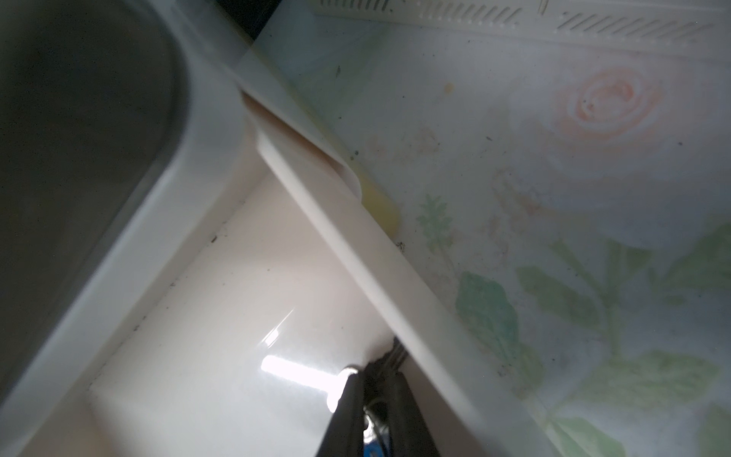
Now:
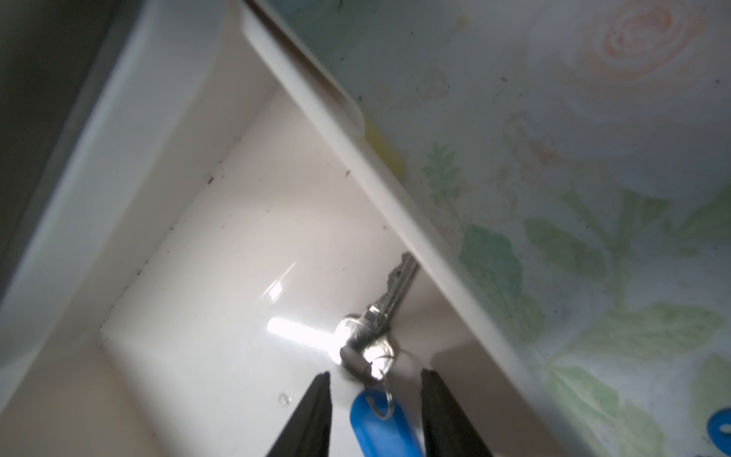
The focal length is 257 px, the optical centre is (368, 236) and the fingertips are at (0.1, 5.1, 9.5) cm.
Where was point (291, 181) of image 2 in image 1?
[292, 238]
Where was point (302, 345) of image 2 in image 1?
[302, 388]
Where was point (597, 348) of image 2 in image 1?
[598, 398]
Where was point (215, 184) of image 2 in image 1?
[218, 243]
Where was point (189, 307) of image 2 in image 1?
[184, 361]
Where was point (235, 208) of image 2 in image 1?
[236, 266]
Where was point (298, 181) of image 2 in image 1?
[298, 238]
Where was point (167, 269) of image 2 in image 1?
[164, 322]
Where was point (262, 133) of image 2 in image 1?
[266, 194]
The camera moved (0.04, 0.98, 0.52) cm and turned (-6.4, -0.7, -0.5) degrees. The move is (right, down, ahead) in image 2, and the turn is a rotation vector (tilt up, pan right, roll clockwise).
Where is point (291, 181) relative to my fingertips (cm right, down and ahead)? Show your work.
Same point in image 1: (292, 238)
Lens distortion: small, but non-square pixels can throw off triangulation
Depth by eye ≈ 10.2 cm
Right of the camera ≈ -3.0 cm
Down from the camera ≈ -2.0 cm
Offset = (right, down, depth) - fingertips = (-3.0, -2.0, 10.2) - (0.1, 5.1, 9.5) = (-3.1, -7.1, 0.7) cm
Would the fingertips close on that exact spot? no
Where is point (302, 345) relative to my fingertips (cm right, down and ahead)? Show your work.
Same point in image 1: (302, 388)
Lens distortion: small, but non-square pixels can throw off triangulation
Depth by eye ≈ 11.0 cm
Right of the camera ≈ -2.8 cm
Down from the camera ≈ 4.4 cm
Offset = (right, down, depth) - fingertips = (-2.8, 4.4, 11.0) - (0.1, 5.1, 9.5) = (-2.9, -0.7, 1.5) cm
Would the fingertips close on that exact spot? no
